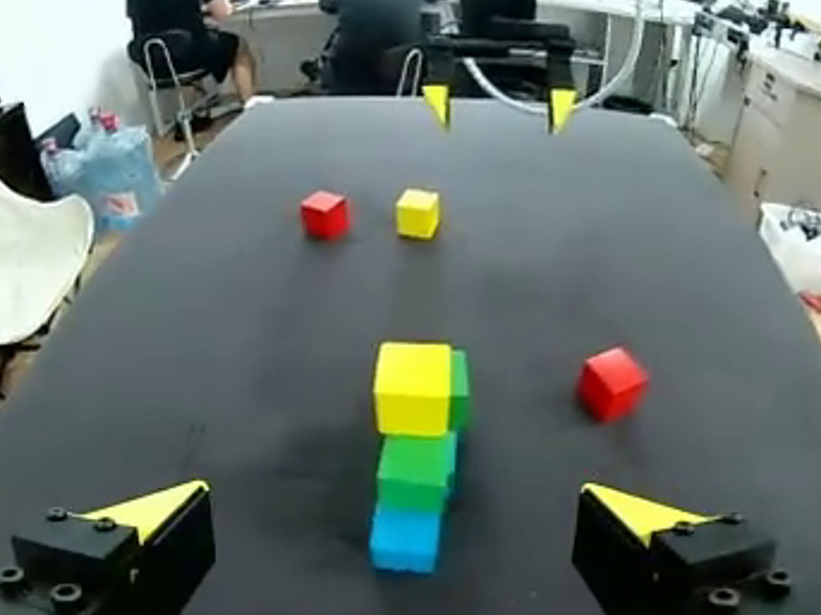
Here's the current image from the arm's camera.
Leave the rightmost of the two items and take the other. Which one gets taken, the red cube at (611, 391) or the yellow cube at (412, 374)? the yellow cube
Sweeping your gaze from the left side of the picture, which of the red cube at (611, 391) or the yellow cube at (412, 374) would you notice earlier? the yellow cube
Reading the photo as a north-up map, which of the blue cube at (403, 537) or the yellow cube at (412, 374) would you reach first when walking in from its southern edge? the blue cube
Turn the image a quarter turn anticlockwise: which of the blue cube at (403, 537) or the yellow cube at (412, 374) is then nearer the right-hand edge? the blue cube
